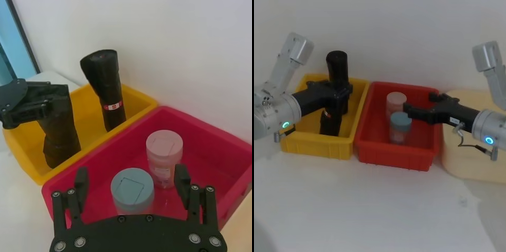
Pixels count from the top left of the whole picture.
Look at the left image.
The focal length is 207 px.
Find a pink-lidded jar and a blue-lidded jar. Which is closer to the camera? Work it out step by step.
Pink-lidded jar: at (164, 149), depth ≈ 27.3 cm
Blue-lidded jar: at (132, 191), depth ≈ 23.0 cm
Depths: 23.0 < 27.3
Closer to the camera: blue-lidded jar
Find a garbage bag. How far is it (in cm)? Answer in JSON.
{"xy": [60, 132], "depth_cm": 30.4}
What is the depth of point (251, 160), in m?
0.272
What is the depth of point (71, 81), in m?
0.673
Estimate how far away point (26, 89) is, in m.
0.269
